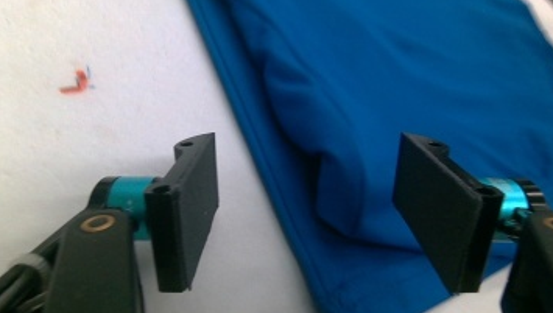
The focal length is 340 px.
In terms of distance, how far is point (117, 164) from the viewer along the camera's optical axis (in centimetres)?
10.6

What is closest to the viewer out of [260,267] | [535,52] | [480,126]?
[260,267]

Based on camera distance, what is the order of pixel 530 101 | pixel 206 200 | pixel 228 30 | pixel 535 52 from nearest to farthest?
pixel 206 200, pixel 228 30, pixel 530 101, pixel 535 52

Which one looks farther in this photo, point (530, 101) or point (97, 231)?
point (530, 101)

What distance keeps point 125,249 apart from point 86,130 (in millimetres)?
64

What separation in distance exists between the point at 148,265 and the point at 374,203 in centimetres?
7.7

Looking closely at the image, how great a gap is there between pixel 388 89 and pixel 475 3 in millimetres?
190

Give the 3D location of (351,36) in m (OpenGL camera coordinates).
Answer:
(0.041, 0.066, -0.184)

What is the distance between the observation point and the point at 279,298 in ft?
0.345

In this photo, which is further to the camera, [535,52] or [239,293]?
[535,52]

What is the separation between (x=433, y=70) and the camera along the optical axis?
0.689ft

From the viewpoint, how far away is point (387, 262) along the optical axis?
0.383ft

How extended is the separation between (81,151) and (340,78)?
115mm

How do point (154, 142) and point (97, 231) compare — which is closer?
point (97, 231)

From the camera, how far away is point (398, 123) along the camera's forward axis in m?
0.170

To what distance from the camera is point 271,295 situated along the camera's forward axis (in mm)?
105

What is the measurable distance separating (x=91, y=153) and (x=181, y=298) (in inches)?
2.04

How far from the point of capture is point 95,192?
7.7 cm

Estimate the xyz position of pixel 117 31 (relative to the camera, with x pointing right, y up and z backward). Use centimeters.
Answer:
(-6.2, 4.9, -13.2)

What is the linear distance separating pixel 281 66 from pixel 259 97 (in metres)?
0.016

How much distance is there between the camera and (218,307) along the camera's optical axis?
9.7 cm

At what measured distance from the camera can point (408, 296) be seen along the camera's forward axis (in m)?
0.125

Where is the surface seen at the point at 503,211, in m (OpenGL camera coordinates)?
(0.051, -0.012, -0.075)
